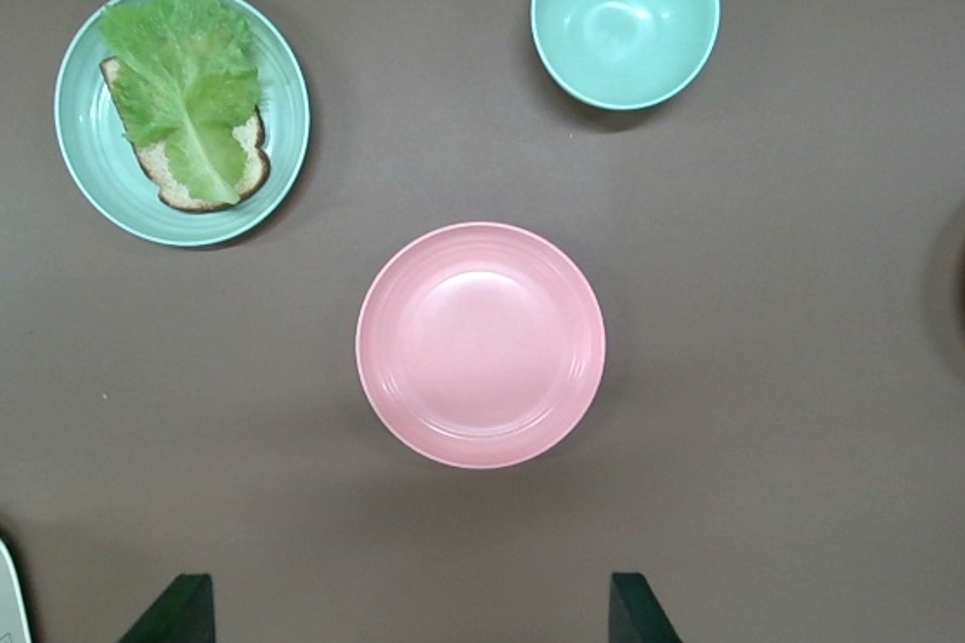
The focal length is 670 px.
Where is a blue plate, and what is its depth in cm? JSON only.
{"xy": [106, 170], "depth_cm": 53.7}
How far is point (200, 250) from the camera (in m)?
0.554
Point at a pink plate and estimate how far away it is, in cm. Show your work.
Location: (479, 345)
Endpoints: (356, 344), (603, 344)
Size in the image = 603 - 356 = 247 px
Actual size ≈ 19.7 cm
Distance from the camera = focal length × actual size / size in the image = 670 × 19.7 / 247 = 53.4 cm
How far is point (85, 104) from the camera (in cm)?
53.2
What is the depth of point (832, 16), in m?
0.523
